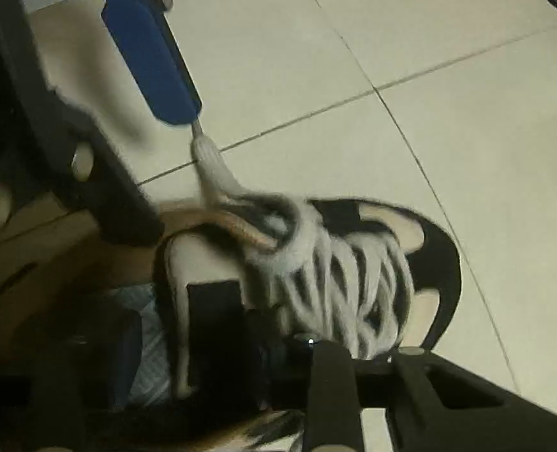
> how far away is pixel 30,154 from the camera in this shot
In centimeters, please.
about 8.3 cm
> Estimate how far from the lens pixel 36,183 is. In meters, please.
about 0.089 m
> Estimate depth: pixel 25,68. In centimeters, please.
about 7.4 cm
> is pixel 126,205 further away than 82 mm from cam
yes
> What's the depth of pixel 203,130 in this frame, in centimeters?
about 24.4 cm
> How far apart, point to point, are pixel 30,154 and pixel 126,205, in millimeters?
about 39 mm
